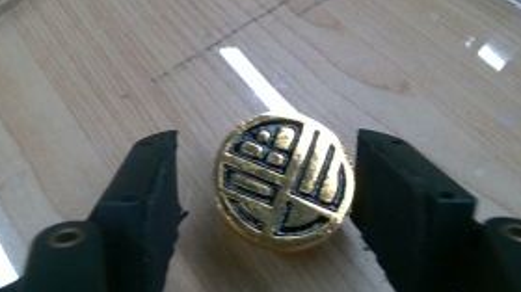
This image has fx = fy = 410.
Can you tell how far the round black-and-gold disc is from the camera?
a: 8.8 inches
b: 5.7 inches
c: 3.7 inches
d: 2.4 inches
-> c
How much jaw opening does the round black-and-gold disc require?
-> 1.2 inches
